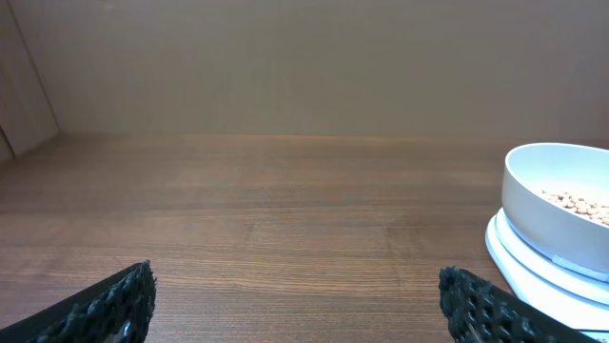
In the pointing direction, the distance still to close between the jaws and the bowl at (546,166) is two hundred forty-seven millimetres.
To line up on the white scale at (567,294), the camera view shows the gripper should go down.
To reach the bowl, the hand has to go right.
From the hand's current position, the white scale is to the right.
